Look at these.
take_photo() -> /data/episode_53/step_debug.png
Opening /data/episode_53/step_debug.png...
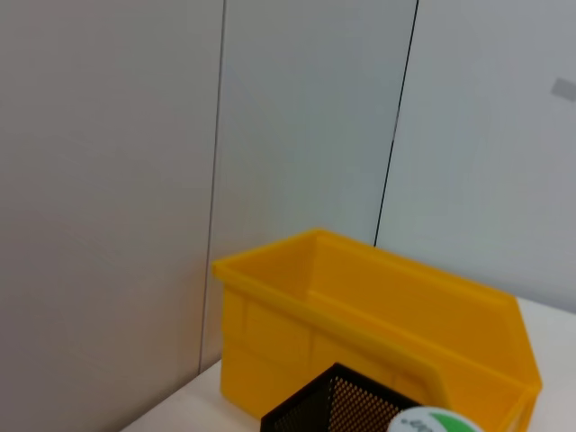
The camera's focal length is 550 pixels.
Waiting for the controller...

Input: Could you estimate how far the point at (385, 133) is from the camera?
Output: 0.747 meters
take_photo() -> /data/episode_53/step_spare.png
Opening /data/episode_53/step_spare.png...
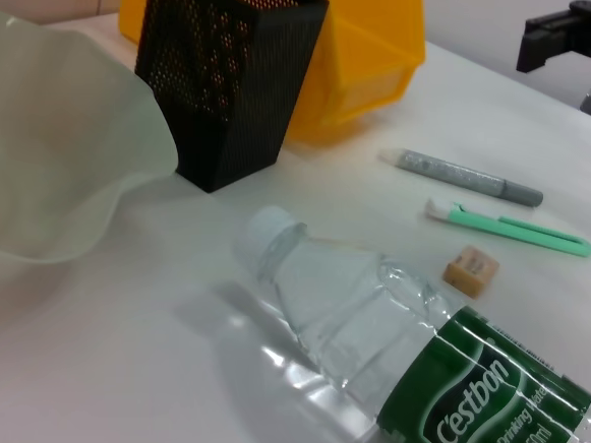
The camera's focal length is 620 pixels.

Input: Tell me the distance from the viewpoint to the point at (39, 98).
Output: 0.333 meters
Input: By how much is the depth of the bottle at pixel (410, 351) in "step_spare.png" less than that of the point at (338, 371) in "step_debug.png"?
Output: 0.093 meters
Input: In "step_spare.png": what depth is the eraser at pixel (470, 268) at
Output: 0.356 meters
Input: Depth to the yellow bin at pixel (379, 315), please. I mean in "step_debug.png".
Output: 0.479 meters
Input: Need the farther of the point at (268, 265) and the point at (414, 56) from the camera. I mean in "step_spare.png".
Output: the point at (414, 56)
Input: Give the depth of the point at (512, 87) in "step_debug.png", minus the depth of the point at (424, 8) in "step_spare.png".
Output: -0.128 meters
